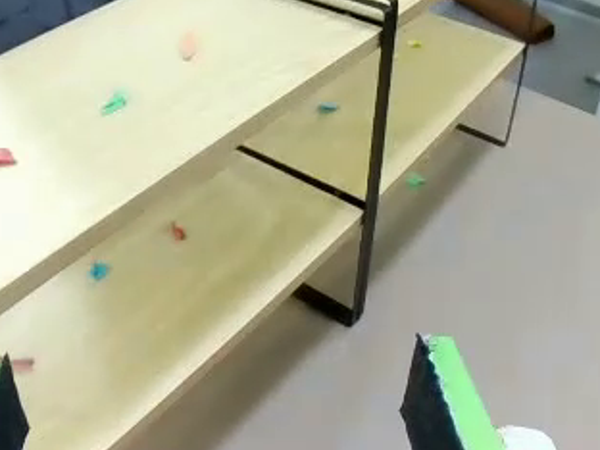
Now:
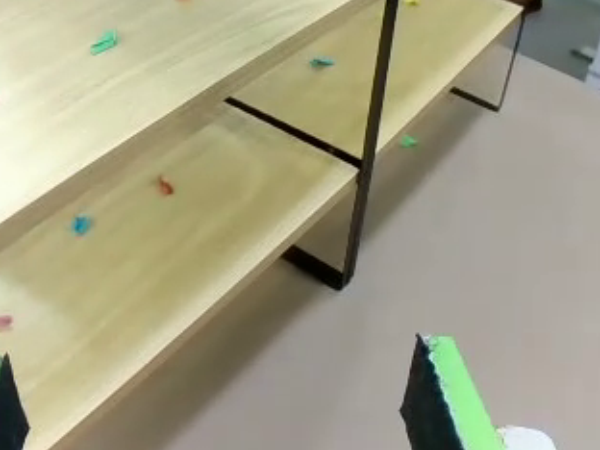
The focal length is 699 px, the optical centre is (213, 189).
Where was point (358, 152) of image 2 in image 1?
[362, 195]
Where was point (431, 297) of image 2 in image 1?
[439, 331]
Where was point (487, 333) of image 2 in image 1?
[494, 364]
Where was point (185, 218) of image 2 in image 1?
[198, 262]
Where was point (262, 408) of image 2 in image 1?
[276, 442]
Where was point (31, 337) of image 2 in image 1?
[53, 378]
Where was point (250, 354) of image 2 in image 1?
[265, 390]
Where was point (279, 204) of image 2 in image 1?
[287, 247]
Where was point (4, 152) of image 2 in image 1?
[24, 209]
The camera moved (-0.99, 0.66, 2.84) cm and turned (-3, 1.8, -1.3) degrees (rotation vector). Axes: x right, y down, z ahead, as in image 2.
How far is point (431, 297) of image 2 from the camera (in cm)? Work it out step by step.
Match in image 1: (439, 331)
Lens distortion: too large to triangulate
Depth by eye ≈ 68.0 cm
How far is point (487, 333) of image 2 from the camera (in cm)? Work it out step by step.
Match in image 1: (494, 364)
Lens distortion: too large to triangulate
Depth by eye ≈ 64.2 cm
